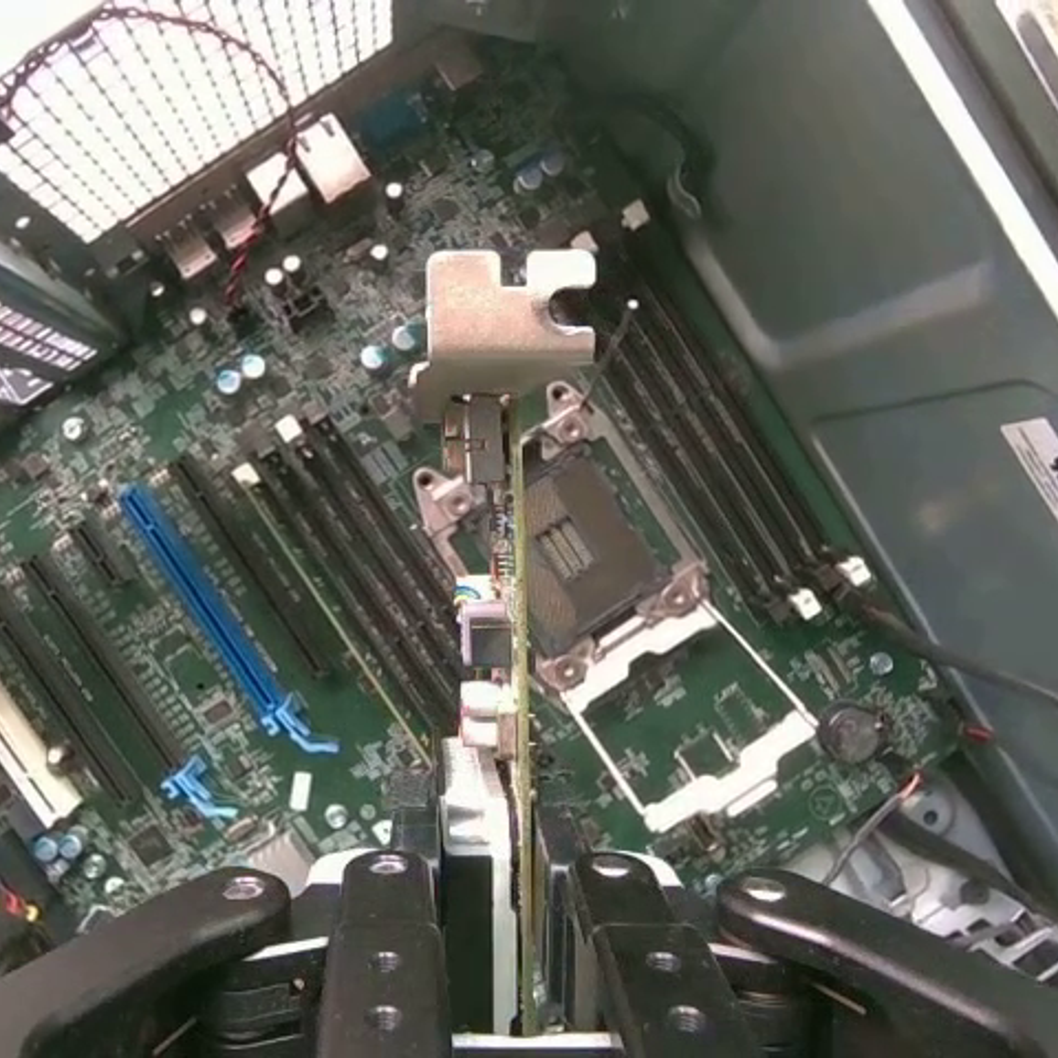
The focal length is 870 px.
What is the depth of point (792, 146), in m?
0.22
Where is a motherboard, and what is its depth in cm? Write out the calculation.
Position in the image: (192, 574)
Edges: (32, 848), (751, 373)
Size in the image = sqrt((751 - 32)^2 + (848 - 373)^2) = 862 px
Real size ≈ 30.3 cm
Depth = focal length * real size / size in the image = 870 * 30.3 / 862 = 30.6 cm
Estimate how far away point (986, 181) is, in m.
0.16
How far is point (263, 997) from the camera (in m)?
0.10
